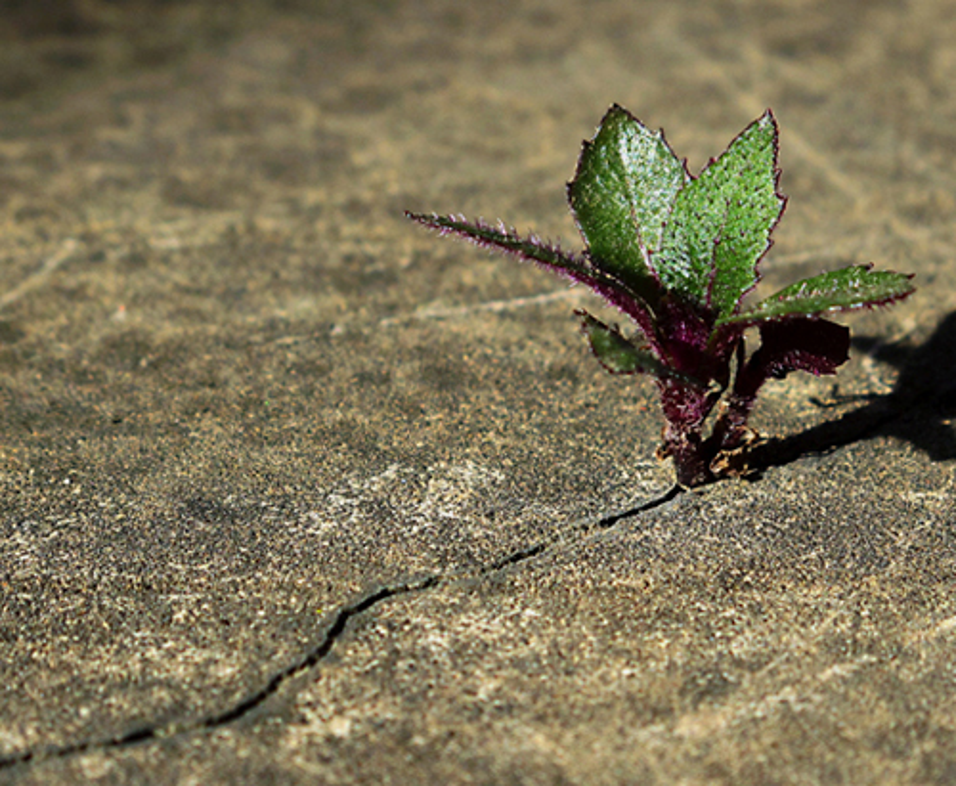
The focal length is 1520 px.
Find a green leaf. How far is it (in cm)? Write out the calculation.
Location: (723, 222)
Endpoints: (691, 301), (771, 113)
Apparent size = sqrt((771 - 691)**2 + (301 - 113)**2) = 204 px
True size ~ 2.0 cm
Depth = focal length * true size / apparent size = 1520 * 2.0 / 204 = 14.9 cm
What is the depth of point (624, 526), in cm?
16.0
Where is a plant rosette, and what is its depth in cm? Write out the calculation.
Location: (693, 282)
Endpoints: (578, 163), (781, 377)
Apparent size = sqrt((781 - 578)**2 + (377 - 163)**2) = 295 px
True size ~ 3.0 cm
Depth = focal length * true size / apparent size = 1520 * 3.0 / 295 = 15.5 cm
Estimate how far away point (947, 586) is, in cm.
15.0
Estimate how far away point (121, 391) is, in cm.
18.5
